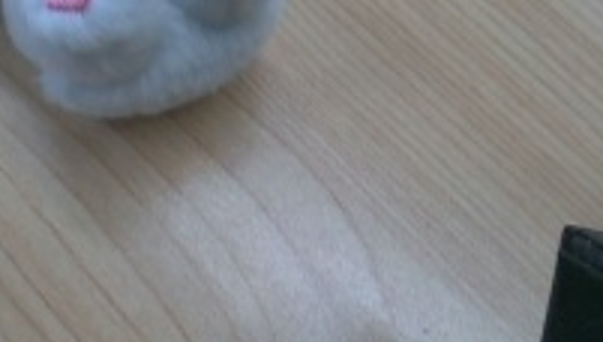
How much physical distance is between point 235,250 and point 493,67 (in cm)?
7.6

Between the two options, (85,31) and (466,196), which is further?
(466,196)

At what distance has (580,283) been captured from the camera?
9.1cm

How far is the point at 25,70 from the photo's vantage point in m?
0.144

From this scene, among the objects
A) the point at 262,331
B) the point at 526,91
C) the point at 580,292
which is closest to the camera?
the point at 580,292

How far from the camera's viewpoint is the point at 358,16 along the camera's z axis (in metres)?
0.163

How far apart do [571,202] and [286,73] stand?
0.227 feet

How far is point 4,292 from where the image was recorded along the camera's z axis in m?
0.126

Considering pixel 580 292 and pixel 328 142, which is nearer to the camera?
pixel 580 292

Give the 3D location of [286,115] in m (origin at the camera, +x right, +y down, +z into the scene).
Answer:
(-0.004, -0.012, 0.151)

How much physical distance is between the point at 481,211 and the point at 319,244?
1.45 inches

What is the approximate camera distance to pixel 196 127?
0.146 m

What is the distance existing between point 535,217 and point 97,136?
9.8 centimetres

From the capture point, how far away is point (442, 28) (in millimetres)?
166

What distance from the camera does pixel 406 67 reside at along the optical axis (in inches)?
6.31

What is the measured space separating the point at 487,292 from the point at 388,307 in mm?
22

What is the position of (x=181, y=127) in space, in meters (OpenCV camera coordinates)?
(-0.027, -0.010, 0.146)

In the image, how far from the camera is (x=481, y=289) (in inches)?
5.67

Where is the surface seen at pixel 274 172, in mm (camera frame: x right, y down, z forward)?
(-6, 0, 145)

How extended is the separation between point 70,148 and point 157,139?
0.064 feet

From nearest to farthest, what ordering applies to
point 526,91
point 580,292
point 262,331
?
point 580,292 < point 262,331 < point 526,91

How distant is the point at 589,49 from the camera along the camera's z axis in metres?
0.170

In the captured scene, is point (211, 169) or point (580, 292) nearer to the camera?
point (580, 292)
